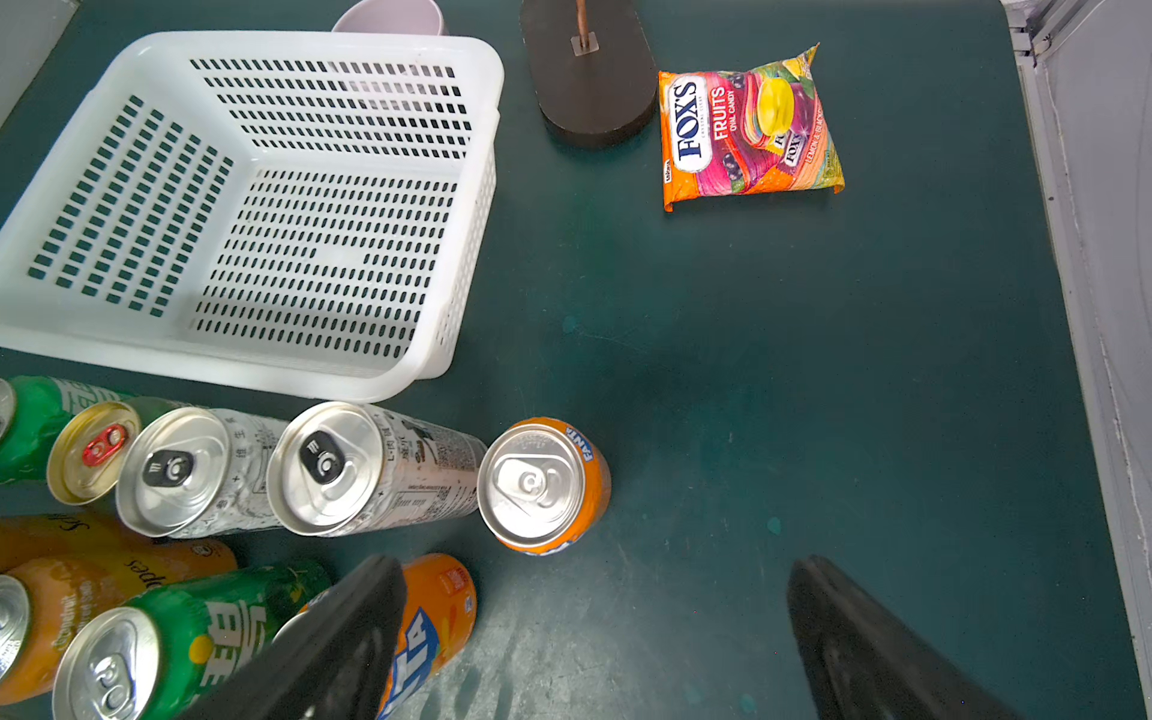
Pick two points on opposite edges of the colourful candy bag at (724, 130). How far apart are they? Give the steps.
Real size ≈ 13.9 cm
Opposite edges: (661, 138), (823, 119)
Apparent size = √((823 − 661)² + (138 − 119)²) = 163 px
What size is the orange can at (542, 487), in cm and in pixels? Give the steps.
Real size ≈ 6.4 cm
Opposite edges: (496, 439), (585, 531)
Apparent size = √((585 − 496)² + (531 − 439)²) = 128 px
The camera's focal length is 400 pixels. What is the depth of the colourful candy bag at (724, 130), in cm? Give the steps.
Distance = focal length × real size ÷ apparent size = 400 × 13.9 ÷ 163 = 34.1 cm
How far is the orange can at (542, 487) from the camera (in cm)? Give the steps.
Distance = focal length × real size ÷ apparent size = 400 × 6.4 ÷ 128 = 20.0 cm
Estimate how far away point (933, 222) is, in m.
0.350
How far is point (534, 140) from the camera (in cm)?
41.9
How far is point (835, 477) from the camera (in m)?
0.297
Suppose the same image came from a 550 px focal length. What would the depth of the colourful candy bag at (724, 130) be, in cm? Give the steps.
Distance = focal length × real size ÷ apparent size = 550 × 13.9 ÷ 163 = 46.9 cm
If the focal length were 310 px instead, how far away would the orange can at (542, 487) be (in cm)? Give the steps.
Distance = focal length × real size ÷ apparent size = 310 × 6.4 ÷ 128 = 15.5 cm
